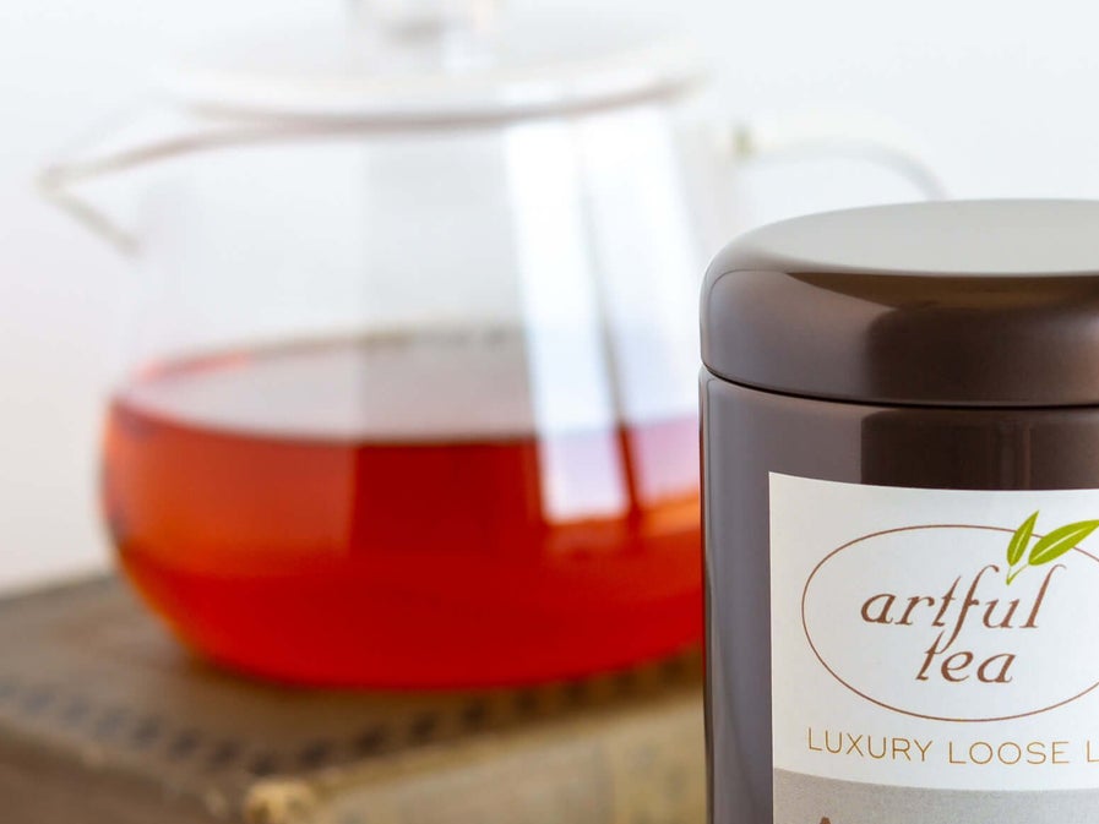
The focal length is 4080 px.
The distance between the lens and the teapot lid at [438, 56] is 76.6 centimeters.
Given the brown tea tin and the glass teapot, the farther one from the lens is the glass teapot.
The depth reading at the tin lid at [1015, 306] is 49.9 centimeters.
